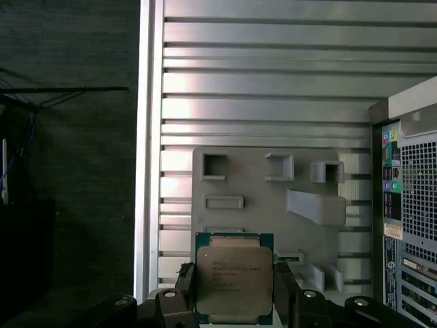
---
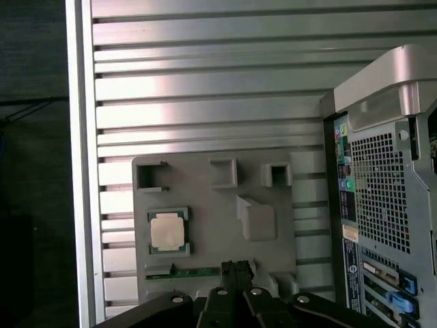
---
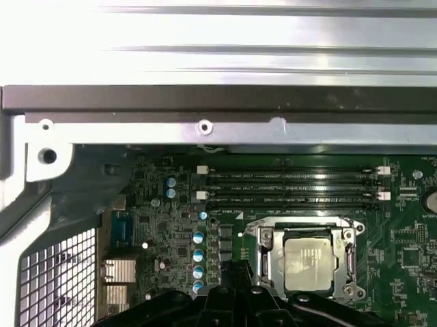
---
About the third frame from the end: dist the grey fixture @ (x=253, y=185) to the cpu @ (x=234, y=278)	25.8 centimeters
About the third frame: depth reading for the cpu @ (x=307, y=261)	22.2 centimeters
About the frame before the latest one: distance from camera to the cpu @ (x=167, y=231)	35.4 centimeters
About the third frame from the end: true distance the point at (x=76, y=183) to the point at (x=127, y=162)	25.3 centimeters
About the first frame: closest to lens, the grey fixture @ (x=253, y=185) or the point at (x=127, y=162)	the grey fixture @ (x=253, y=185)
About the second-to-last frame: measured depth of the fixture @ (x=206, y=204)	37.1 centimeters
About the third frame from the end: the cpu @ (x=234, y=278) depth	15.0 centimeters
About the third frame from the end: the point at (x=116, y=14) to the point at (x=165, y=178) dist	120.6 centimeters
